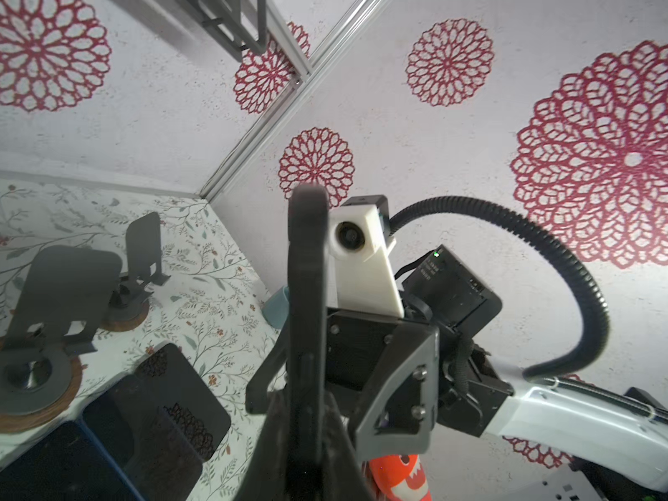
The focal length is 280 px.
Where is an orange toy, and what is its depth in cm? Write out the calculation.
Position in the image: (399, 474)
Opposite edges: (374, 479), (426, 477)
Span in pixels = √((426 - 374)² + (479 - 477)²) = 52 px
Physical span ≈ 10.7 cm
Distance = focal length · physical span / span in pixels = 280 · 10.7 / 52 = 57.6 cm
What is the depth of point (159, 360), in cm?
39.0
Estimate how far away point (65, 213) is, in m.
0.431
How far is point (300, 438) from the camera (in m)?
0.067
